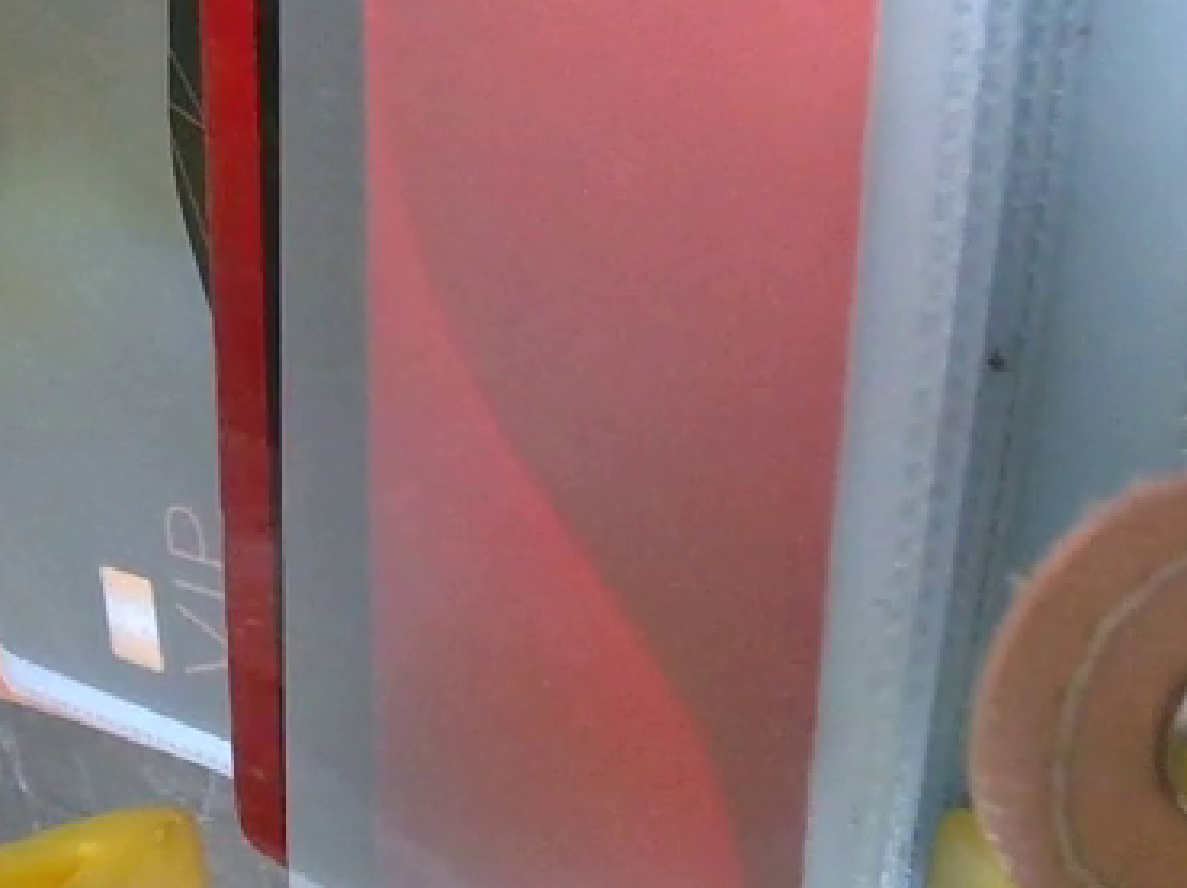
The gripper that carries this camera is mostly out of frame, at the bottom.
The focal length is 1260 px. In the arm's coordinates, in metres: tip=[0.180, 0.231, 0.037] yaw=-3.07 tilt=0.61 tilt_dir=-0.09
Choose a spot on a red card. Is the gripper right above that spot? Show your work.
Red card: pixel (617, 344)
Spot straight below the gripper: (566, 868)
Error right in the image ≈ 0.004 m
Error up in the image ≈ 0.042 m
Image right, in the arm's axes = (cos(yaw), sin(yaw)) = (cos(-3.07), sin(-3.07)) = (-0.997, -0.072)
Image up, in the arm's axes = (-sin(yaw), cos(yaw)) = (0.072, -0.997)
Move = error right × image right + error up × image up = 0.004 × (-0.997, -0.072) + 0.042 × (0.072, -0.997) = (-0.001, -0.042) m
Goal = tip + move = (0.180, 0.231) + (-0.001, -0.042) = (0.179, 0.189) m
Length of the move = √((-0.001)² + (-0.042)²) = 0.042 m
Lined up (within 0.02 m)? 0.042 ≥ 0.02, so no
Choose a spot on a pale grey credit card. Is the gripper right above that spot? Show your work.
Pale grey credit card: pixel (52, 251)
Spot straight below the gripper: (566, 868)
Error right in the image ≈ -0.068 m
Error up in the image ≈ 0.035 m
Image right, in the arm's axes = (cos(yaw), sin(yaw)) = (cos(-3.07), sin(-3.07)) = (-0.997, -0.072)
Image up, in the arm's axes = (-sin(yaw), cos(yaw)) = (0.072, -0.997)
Move = error right × image right + error up × image up = -0.068 × (-0.997, -0.072) + 0.035 × (0.072, -0.997) = (0.070, -0.030) m
Goal = tip + move = (0.180, 0.231) + (0.070, -0.030) = (0.250, 0.201) m
Length of the move = √(0.070² + (-0.030)²) = 0.076 m
Lined up (within 0.02 m)? 0.076 ≥ 0.02, so no
